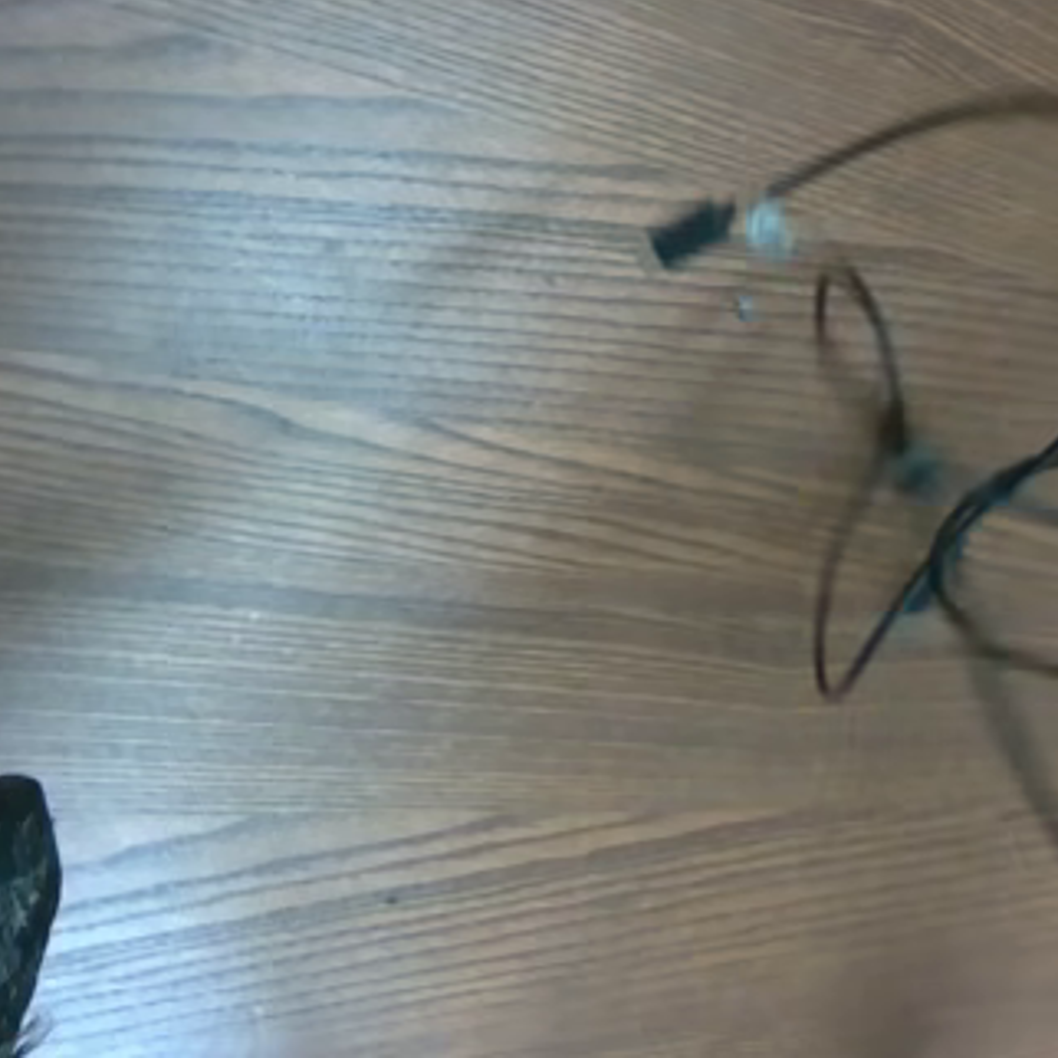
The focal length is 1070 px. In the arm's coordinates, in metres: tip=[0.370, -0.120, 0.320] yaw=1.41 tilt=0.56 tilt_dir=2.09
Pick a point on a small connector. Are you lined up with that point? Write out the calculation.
Small connector: at (701, 225)
Where the gripper would land: (189, 465)
Error right in the picture ≈ 0.211 m
Error up in the picture ≈ 0.097 m
Picture right, in the arm's axes = (cos(yaw), sin(yaw)) = (cos(1.41), sin(1.41)) = (0.160, 0.987)
Picture up, in the arm's axes = (-sin(yaw), cos(yaw)) = (-0.987, 0.160)
Move = error right × picture right + error up × picture up = 0.211 × (0.160, 0.987) + 0.097 × (-0.987, 0.160) = (-0.062, 0.224) m
New position = tip + move = (0.370, -0.120) + (-0.062, 0.224) = (0.308, 0.104) m
Length of the move = √((-0.062)² + 0.224²) = 0.232 m
Lined up (within 0.02 m)? 0.232 ≥ 0.02, so no
